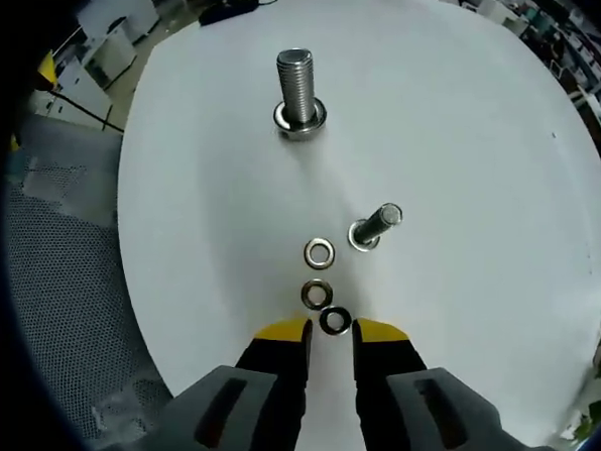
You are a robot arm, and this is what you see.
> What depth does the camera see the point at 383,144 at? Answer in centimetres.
14.0 cm.
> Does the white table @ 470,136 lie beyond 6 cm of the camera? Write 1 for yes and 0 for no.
1
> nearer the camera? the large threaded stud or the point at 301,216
The large threaded stud.
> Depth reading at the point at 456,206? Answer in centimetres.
12.7 cm.
